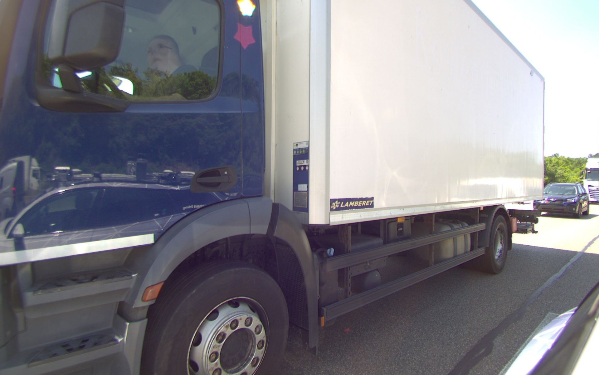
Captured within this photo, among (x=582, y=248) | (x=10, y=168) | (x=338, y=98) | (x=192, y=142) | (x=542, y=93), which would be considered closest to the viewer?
(x=10, y=168)

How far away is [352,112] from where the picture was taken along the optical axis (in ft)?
8.39

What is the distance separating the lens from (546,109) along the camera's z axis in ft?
23.9

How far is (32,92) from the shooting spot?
1.37m

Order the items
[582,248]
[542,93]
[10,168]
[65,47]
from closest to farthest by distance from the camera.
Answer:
1. [10,168]
2. [65,47]
3. [542,93]
4. [582,248]

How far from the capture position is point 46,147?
4.64 feet

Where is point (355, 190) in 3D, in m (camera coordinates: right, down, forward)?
(0.51, 0.06, 2.62)

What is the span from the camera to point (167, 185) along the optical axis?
170cm

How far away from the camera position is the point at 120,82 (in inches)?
54.2

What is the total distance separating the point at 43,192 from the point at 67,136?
26 cm

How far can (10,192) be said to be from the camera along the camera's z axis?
134 cm

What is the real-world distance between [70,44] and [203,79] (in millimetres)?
713

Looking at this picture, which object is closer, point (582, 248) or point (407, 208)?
point (407, 208)

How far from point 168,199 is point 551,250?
340 inches

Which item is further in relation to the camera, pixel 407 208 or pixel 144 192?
pixel 407 208

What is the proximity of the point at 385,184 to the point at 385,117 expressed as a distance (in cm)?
61

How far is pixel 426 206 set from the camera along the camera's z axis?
3.36 meters

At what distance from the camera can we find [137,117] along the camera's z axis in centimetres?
162

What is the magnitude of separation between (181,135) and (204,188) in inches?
12.7

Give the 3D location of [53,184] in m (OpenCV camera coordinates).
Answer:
(-1.11, 0.00, 1.41)

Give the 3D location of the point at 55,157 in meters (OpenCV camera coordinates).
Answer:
(-1.10, -0.12, 1.43)

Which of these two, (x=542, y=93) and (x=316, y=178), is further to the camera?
(x=542, y=93)

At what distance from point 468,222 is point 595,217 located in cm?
1453
